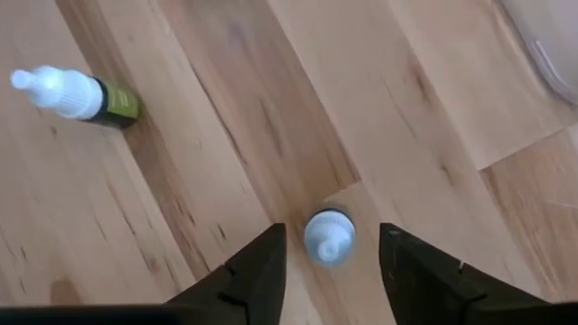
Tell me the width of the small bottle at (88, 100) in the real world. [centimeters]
roughly 1.7 cm

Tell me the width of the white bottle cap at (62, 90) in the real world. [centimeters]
roughly 1.4 cm

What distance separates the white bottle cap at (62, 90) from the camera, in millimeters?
The depth is 110 mm.

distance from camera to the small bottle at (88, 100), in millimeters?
118 mm from the camera.

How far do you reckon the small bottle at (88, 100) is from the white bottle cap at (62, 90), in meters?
I get 0.009 m.

